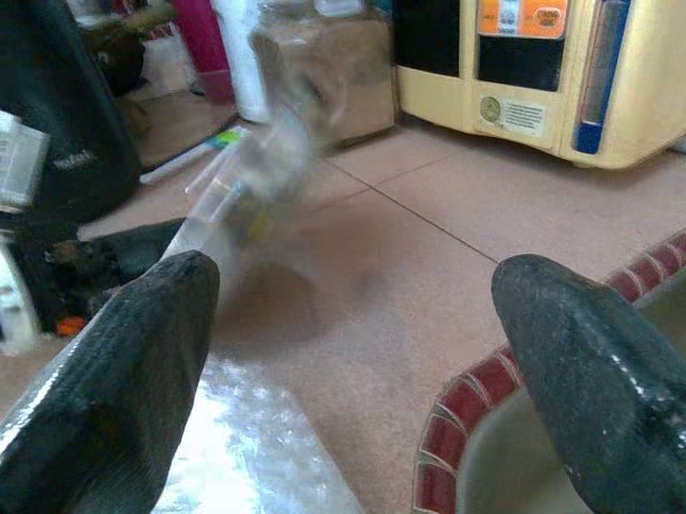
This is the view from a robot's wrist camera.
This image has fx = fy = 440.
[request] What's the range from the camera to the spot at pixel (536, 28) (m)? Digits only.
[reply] 0.282
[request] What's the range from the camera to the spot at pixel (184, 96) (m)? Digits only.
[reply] 0.728
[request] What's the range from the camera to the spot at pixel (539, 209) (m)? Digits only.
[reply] 0.298
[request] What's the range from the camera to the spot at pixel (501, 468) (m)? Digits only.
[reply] 0.198
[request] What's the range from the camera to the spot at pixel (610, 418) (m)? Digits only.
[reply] 0.062
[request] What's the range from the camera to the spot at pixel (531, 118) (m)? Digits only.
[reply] 0.312
